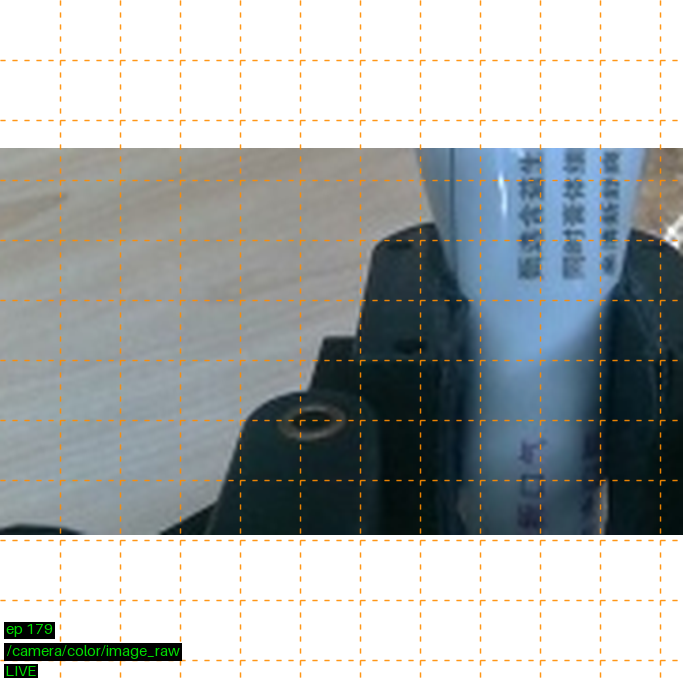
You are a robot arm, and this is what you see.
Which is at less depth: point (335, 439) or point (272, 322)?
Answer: Point (335, 439)
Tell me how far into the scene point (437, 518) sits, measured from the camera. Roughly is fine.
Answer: 83 mm
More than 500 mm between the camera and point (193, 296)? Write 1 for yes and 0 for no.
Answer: 0
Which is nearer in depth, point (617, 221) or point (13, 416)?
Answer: Point (617, 221)
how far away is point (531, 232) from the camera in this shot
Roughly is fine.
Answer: 85 mm
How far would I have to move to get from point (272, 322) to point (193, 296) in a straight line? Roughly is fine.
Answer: 27 mm
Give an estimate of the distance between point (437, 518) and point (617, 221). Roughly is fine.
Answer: 37 mm
